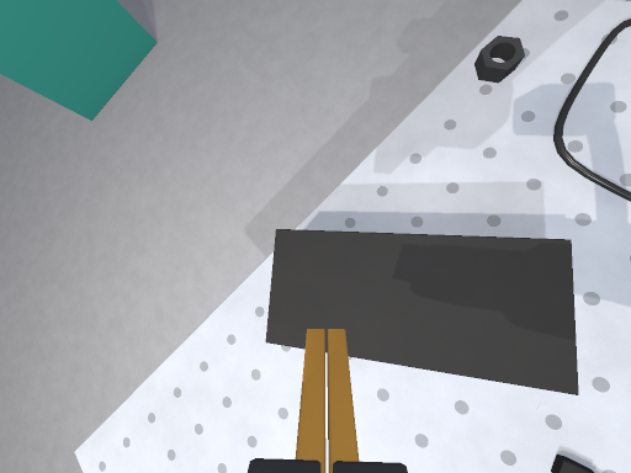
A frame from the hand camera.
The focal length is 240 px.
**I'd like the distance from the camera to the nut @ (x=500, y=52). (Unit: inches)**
9.1 inches.

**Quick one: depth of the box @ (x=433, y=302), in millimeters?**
173 millimeters.

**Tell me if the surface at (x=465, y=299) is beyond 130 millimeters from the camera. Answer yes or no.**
Yes.

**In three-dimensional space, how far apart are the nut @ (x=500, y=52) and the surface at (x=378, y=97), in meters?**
0.760 meters.

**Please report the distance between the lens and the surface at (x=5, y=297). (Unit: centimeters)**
128.7 centimeters.

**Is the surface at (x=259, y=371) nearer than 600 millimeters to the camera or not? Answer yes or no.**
Yes.

